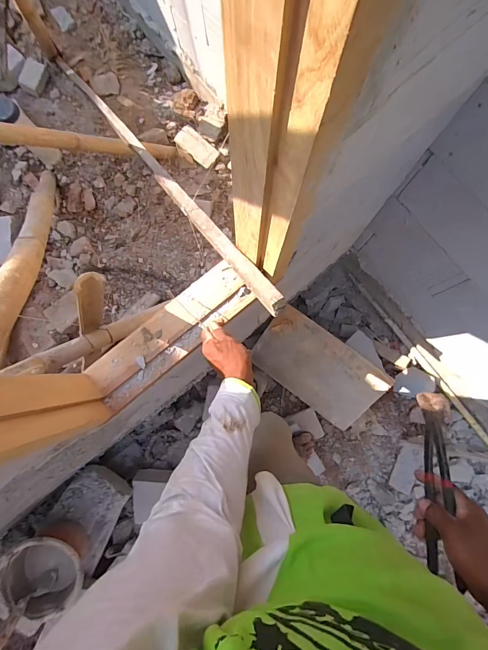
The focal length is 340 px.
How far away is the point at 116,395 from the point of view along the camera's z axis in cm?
66.5

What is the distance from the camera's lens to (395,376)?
1.440 m

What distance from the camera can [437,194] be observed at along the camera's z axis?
2.761 feet

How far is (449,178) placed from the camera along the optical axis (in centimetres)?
77.5

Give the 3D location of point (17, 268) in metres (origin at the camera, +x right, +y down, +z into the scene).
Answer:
(-0.350, -0.088, 0.518)

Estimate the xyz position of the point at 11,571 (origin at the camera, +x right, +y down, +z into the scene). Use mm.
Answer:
(-774, 820, 1115)

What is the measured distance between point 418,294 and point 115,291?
3.981 feet

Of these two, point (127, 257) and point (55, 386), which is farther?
point (127, 257)

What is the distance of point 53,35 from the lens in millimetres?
1769

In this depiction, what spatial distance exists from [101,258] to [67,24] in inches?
54.32

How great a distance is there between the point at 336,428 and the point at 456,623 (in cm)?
121.8

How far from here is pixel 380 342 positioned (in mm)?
1482

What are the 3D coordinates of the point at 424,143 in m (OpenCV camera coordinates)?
(0.407, -0.411, 0.756)

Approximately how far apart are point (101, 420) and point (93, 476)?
30.10 inches

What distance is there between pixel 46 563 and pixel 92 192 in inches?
59.23

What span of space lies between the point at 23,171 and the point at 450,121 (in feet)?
5.921

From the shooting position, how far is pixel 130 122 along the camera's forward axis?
1646mm

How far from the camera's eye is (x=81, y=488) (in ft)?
3.989

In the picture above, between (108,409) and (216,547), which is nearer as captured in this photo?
(216,547)

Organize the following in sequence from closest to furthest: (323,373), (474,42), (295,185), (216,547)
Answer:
(216,547)
(295,185)
(474,42)
(323,373)

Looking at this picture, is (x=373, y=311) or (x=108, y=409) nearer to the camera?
(x=108, y=409)

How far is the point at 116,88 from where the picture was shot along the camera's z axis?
165.3cm

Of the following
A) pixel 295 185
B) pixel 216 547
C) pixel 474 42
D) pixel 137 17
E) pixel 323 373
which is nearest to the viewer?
pixel 216 547
